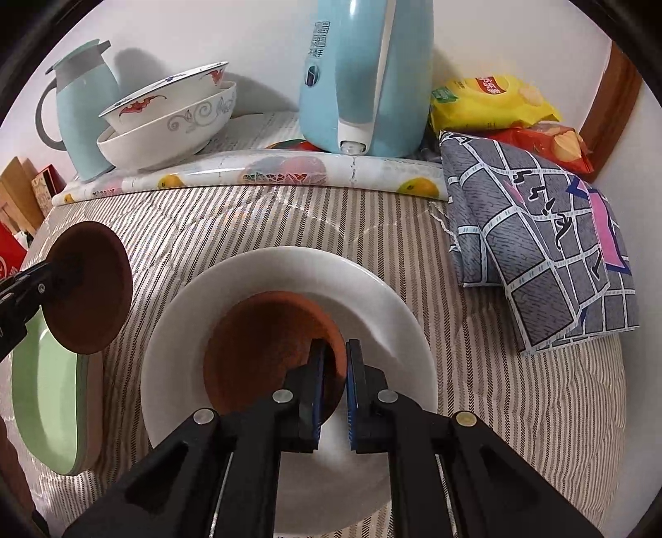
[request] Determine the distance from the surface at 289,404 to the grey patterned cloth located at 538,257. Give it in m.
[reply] Best guess: 0.157 m.
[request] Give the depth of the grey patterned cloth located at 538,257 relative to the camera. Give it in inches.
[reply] Maybe 4.8 in.
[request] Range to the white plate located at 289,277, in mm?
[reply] 118 mm, roughly.
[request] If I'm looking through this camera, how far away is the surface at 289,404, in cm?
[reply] Somewhere near 7.2 cm.
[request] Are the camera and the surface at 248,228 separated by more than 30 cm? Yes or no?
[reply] no
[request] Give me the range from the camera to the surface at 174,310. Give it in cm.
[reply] Its depth is about 9.8 cm.
